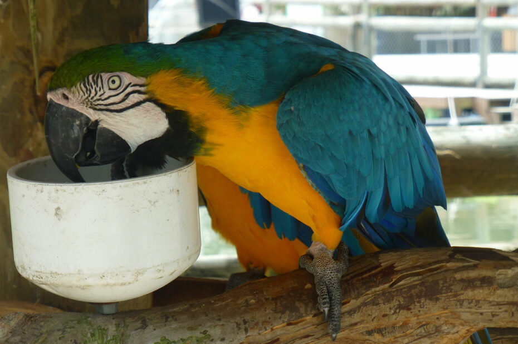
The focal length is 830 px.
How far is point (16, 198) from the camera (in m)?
0.696
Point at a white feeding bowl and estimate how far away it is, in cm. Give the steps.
Location: (102, 230)
Edge pixels: (12, 226), (199, 233)
Apparent size = √((199 − 12)² + (233 − 226)²) = 187 px
True size ≈ 15.7 cm
Depth = focal length × true size ÷ apparent size = 830 × 15.7 ÷ 187 = 69.7 cm
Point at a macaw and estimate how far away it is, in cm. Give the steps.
Location: (262, 142)
Edge pixels: (55, 73), (445, 204)
Apparent size = √((445 − 55)² + (204 − 73)²) = 411 px
True size ≈ 38.8 cm
Depth = focal length × true size ÷ apparent size = 830 × 38.8 ÷ 411 = 78.4 cm
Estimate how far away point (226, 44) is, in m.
0.772
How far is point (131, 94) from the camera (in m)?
0.725
